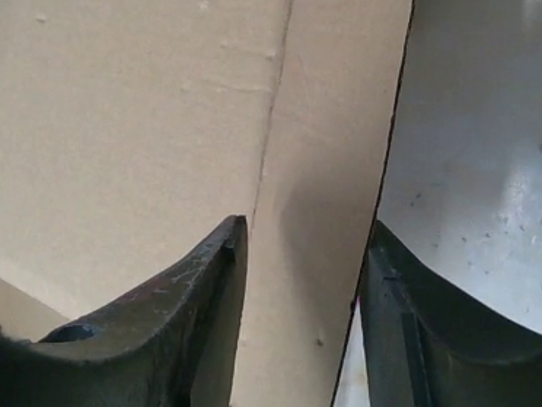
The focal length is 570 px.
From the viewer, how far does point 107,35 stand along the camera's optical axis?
201 mm

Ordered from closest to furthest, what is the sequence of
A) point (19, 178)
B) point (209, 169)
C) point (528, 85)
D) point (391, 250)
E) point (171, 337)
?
point (171, 337)
point (391, 250)
point (528, 85)
point (209, 169)
point (19, 178)

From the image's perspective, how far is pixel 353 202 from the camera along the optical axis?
0.453 feet

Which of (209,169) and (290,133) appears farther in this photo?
(209,169)

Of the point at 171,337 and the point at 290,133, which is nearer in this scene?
the point at 171,337

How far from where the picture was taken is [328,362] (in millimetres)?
146

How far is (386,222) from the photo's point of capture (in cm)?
19.8

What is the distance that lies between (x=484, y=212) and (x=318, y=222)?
0.061 metres

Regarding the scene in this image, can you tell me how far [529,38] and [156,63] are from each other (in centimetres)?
11.6

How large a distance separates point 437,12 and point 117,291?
14.3cm

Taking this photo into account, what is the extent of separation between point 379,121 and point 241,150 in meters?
0.052

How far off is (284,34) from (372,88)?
0.119 feet

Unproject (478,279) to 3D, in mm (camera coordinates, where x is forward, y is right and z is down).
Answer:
(185, 68, 25)

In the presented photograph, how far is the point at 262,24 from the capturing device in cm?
16.1

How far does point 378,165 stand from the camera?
0.434 ft

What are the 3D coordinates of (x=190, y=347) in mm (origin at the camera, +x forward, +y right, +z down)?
(81, -11, 20)

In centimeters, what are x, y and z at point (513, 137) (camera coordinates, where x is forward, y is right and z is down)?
(16.0, 7.0, -1.9)

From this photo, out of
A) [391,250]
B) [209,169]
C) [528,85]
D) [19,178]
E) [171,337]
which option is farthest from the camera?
[19,178]

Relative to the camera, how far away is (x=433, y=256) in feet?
0.629

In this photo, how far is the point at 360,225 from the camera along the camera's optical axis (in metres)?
0.137

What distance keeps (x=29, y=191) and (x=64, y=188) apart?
2.1 centimetres

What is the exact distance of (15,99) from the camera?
23.2 cm
